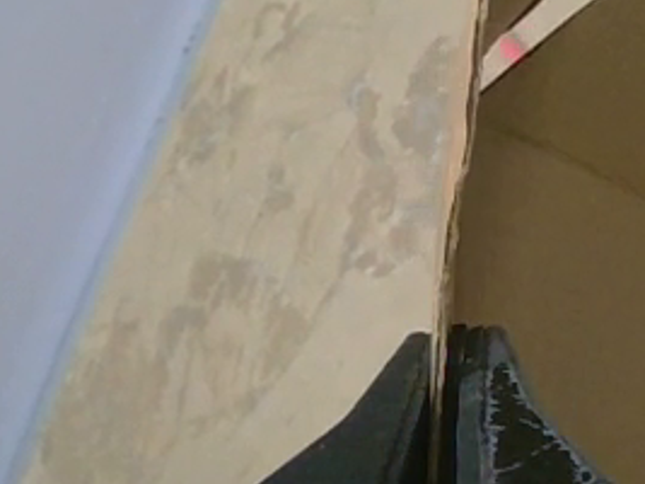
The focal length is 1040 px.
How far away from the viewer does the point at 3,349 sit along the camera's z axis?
70.8 centimetres

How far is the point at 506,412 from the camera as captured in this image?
0.111 metres

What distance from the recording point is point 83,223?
2.294ft

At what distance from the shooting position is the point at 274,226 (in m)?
0.586

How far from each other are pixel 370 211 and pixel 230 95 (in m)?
0.142

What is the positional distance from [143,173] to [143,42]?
82 millimetres

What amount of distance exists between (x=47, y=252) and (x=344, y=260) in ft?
0.780

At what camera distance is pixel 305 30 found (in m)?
0.599

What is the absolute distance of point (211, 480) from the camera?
58.5cm

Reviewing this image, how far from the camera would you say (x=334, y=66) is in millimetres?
577

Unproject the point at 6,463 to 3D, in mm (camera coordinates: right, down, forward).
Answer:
(-197, 140, 722)

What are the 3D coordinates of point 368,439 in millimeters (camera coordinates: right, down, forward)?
(5, 19, 106)

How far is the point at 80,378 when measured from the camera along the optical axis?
68.2 cm

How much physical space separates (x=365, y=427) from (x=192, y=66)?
0.574 meters

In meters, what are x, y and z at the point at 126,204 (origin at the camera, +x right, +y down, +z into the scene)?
(-0.118, -0.025, 0.684)

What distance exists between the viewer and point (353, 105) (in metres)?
0.562
